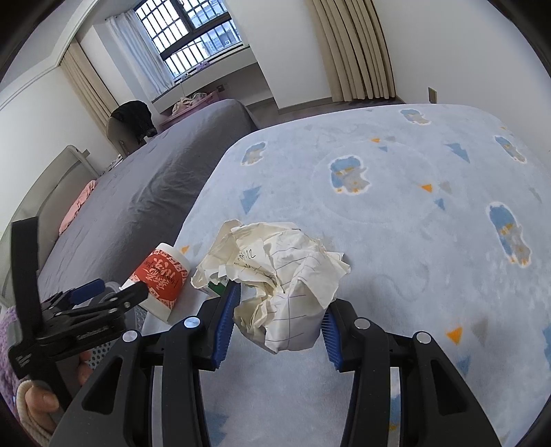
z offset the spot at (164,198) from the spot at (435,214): 36.6cm.
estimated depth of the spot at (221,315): 8.4cm.
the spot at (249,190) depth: 32.5cm.
